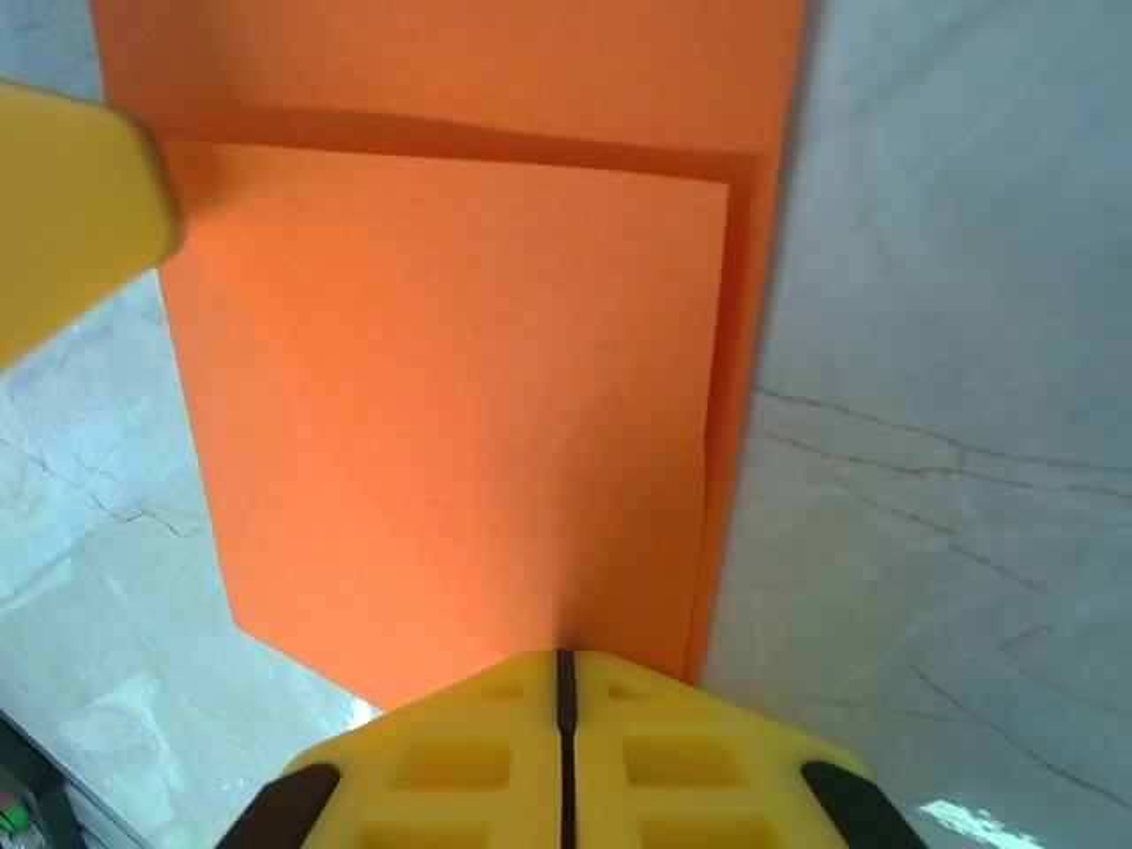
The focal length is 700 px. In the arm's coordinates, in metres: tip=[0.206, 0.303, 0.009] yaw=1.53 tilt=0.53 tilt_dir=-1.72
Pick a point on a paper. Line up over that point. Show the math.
Paper: at (462, 391)
Spot straight below the gripper: (575, 680)
Offset right in the image: about -0.014 m
Offset up in the image: about 0.039 m
Image right, in the arm's axes = (cos(yaw), sin(yaw)) = (cos(1.53), sin(1.53)) = (0.041, 0.999)
Image up, in the arm's axes = (-sin(yaw), cos(yaw)) = (-0.999, 0.041)
Move = offset right * image right + offset up * image up = -0.014 * (0.041, 0.999) + 0.039 * (-0.999, 0.041) = (-0.040, -0.012) m
Goal = tip + move = (0.206, 0.303) + (-0.040, -0.012) = (0.166, 0.291) m
Length of the move = sqrt((-0.040)^2 + (-0.012)^2) = 0.042 m
Already lined up (within 0.02 m)? 0.042 >= 0.02, so no
